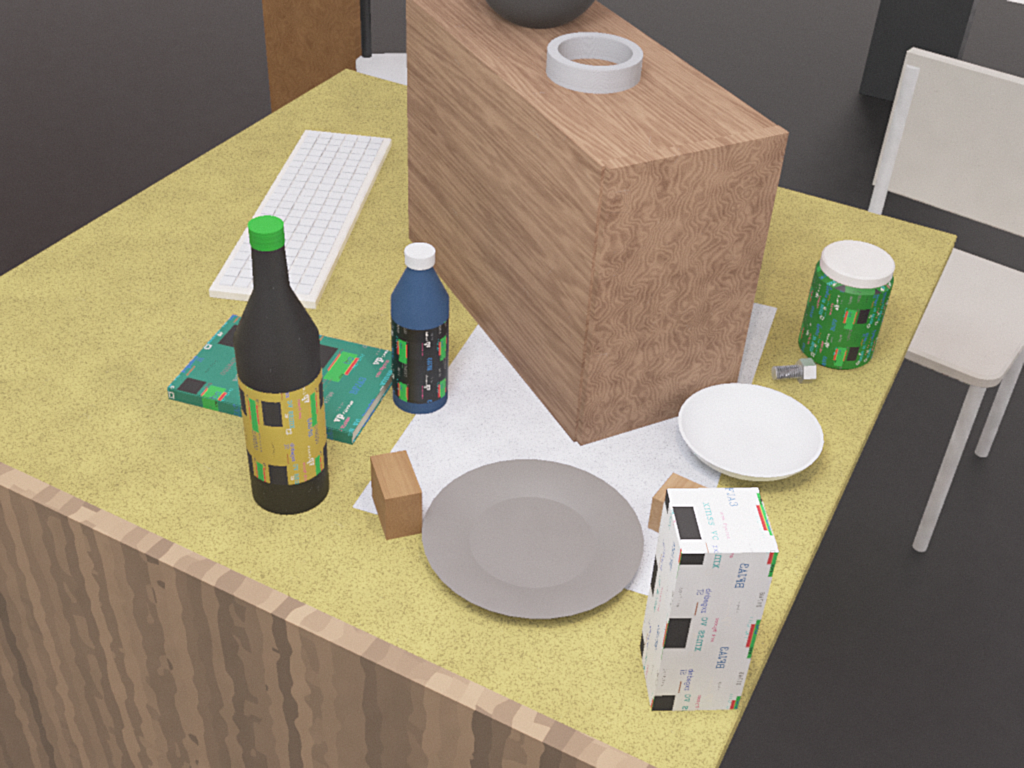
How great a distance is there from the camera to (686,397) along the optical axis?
50.30 inches

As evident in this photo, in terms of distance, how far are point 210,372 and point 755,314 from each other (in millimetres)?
651

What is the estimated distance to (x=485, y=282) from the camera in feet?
4.45

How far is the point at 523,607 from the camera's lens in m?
1.05

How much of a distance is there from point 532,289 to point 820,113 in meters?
3.16

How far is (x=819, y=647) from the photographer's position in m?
2.24

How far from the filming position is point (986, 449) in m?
2.69

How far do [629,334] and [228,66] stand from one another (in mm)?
3393

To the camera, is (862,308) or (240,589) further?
(862,308)

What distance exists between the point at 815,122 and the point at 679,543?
136.08 inches

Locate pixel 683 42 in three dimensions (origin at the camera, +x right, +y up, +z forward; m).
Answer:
(0.659, 1.313, 4.560)

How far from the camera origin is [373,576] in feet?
3.57

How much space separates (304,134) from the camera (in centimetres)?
174.7

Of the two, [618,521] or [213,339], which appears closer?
[618,521]

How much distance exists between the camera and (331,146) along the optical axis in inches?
67.49

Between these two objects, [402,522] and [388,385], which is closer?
[402,522]

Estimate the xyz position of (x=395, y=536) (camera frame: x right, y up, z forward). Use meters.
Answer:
(-0.111, -0.145, 1.125)
